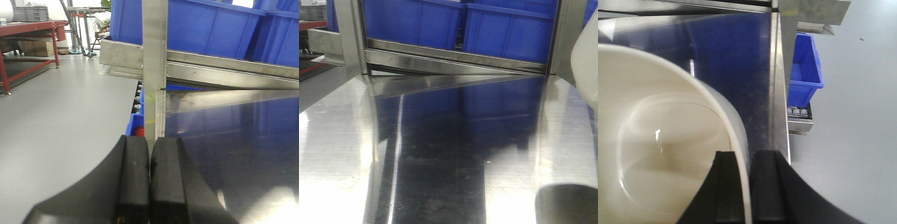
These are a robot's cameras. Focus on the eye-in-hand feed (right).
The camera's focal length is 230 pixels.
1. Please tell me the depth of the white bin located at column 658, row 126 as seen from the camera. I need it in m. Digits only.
0.178
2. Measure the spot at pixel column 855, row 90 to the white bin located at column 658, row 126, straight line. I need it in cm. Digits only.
132.7
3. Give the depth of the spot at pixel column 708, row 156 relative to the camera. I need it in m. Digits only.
0.172
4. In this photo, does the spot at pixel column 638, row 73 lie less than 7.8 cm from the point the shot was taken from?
no
